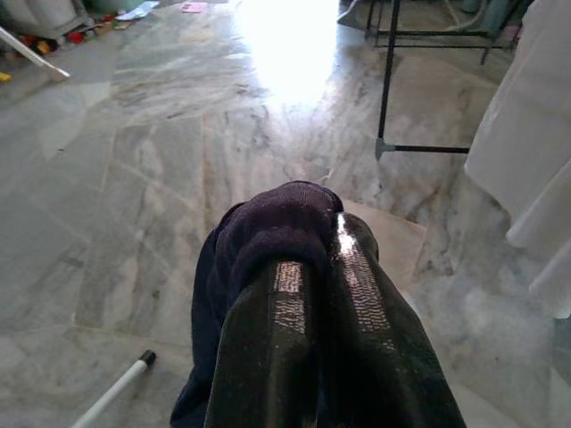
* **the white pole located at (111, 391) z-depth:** 66.5 centimetres
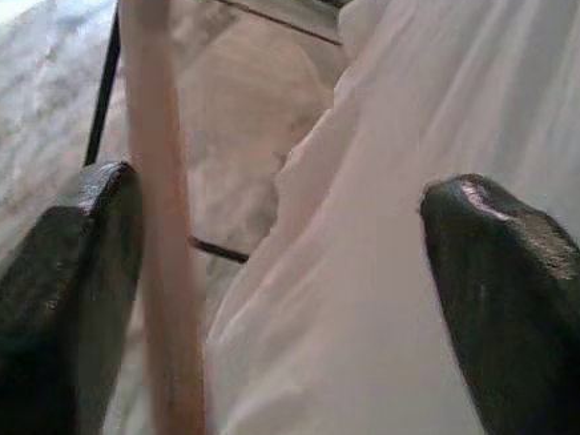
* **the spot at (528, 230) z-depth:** 7.5 centimetres
